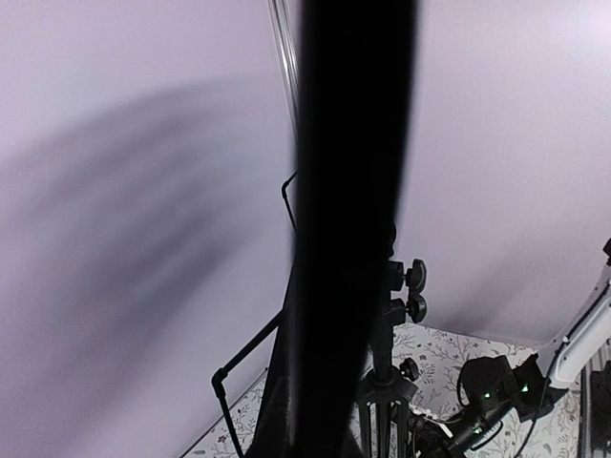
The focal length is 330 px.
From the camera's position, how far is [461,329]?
2.423ft

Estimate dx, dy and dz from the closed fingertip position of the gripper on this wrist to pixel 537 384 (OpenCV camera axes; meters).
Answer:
(0.319, 0.164, 0.231)

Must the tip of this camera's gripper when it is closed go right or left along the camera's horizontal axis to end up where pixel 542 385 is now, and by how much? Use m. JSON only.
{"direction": "right", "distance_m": 0.323}

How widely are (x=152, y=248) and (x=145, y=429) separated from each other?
1.131 ft

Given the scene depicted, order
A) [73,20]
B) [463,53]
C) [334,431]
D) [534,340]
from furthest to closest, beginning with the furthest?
[534,340], [463,53], [73,20], [334,431]

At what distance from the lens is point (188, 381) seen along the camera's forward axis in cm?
55.5

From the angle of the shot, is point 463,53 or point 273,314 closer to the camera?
point 463,53

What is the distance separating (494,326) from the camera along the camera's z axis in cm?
68.3

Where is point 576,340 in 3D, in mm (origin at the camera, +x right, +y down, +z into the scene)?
(351, 148, 296)

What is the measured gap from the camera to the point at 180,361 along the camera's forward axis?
540 mm

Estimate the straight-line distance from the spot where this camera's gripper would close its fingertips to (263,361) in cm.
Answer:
70.8

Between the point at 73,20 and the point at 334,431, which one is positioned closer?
the point at 334,431

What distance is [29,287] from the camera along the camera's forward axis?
31.9 centimetres

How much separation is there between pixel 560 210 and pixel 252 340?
2.358 feet

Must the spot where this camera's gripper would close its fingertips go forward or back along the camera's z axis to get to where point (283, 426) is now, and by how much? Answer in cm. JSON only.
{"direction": "back", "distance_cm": 2.9}

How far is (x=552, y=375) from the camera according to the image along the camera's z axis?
0.310m

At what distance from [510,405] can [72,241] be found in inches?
25.69

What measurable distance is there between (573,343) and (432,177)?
437 mm

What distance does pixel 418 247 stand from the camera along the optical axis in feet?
2.421

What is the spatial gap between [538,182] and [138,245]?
2.397 ft

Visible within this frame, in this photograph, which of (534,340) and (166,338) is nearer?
(166,338)

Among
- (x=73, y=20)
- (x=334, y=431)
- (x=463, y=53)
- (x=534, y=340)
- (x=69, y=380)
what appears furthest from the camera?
(x=534, y=340)

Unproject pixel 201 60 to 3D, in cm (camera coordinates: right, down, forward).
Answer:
(-17.9, -29.3, 51.1)

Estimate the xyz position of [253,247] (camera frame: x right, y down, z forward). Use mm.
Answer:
(-104, 48, 681)

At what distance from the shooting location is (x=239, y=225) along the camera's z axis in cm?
63.9

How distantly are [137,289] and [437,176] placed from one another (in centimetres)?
60.9

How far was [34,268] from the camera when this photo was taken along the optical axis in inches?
12.82
